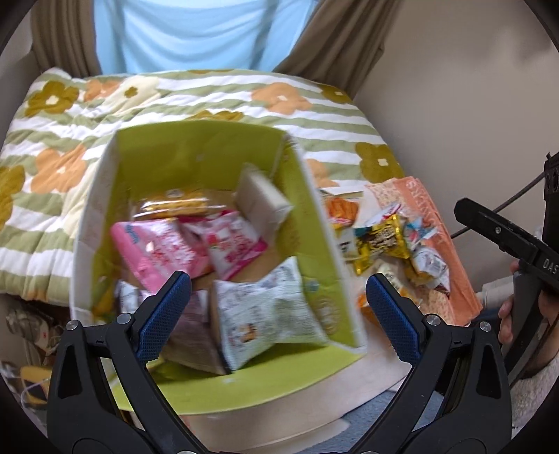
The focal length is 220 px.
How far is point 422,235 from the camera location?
1.113 ft

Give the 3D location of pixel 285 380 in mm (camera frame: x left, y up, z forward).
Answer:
(-6, -144, 147)

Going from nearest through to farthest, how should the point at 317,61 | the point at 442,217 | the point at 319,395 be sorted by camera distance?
the point at 319,395
the point at 442,217
the point at 317,61

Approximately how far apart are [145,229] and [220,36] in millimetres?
1213

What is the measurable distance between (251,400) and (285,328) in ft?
0.28

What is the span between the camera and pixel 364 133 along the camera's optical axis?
92.3cm

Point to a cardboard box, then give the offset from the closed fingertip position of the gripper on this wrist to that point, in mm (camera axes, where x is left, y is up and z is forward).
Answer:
[196, 157], offset (117, 117, 151)

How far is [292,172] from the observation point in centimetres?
27.8

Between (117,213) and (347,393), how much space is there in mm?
402

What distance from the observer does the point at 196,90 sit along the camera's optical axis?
2.534ft

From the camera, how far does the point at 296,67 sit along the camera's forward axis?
1070 mm

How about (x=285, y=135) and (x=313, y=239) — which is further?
(x=285, y=135)

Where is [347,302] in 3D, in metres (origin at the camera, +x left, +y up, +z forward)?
(-0.066, -0.084, 0.190)

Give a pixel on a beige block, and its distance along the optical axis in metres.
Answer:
(262, 199), 0.282 metres

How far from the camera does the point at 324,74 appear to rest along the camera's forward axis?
3.684 ft

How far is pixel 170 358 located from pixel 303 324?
0.14 meters

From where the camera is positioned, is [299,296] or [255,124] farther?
[255,124]

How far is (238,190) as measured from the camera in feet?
1.05

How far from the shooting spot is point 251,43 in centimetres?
95.0
